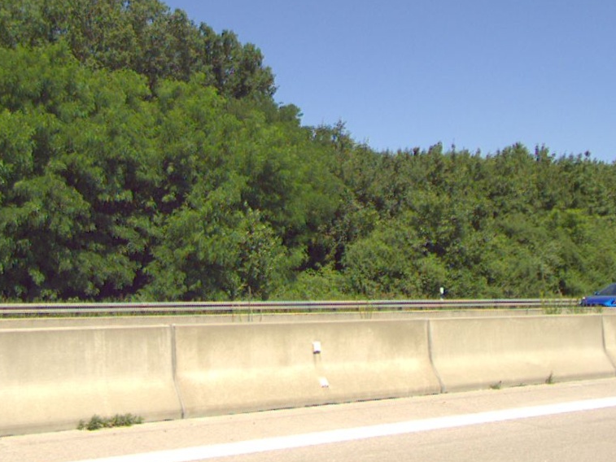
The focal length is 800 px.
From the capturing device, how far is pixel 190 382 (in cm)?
748

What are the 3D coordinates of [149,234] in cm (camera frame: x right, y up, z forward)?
(-811, -14, 4040)

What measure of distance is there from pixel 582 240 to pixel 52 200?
36.7 metres

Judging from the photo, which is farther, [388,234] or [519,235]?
[519,235]

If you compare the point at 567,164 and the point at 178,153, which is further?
the point at 567,164

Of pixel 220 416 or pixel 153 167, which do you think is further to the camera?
pixel 153 167

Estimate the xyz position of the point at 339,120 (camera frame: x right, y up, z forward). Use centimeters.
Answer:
(256, 944, 7333)

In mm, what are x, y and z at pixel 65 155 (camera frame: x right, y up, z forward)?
(-9606, 2907, 30875)

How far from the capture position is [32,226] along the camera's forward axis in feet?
101

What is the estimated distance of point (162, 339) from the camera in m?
7.43

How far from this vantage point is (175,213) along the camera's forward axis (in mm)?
33943

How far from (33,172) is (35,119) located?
6.72ft

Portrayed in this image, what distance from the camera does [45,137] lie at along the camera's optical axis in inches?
1241

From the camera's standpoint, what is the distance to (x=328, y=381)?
857 cm

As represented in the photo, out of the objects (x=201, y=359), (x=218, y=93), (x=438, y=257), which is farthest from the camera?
(x=438, y=257)

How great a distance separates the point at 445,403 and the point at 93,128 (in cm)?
2731

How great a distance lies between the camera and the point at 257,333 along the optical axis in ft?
26.8

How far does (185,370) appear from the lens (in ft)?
24.7

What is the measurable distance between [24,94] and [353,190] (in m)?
24.8

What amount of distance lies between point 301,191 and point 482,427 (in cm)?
3564

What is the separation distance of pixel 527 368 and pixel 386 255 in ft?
106

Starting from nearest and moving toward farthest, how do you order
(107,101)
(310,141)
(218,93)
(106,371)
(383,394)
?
(106,371) < (383,394) < (107,101) < (218,93) < (310,141)

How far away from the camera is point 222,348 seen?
7872mm
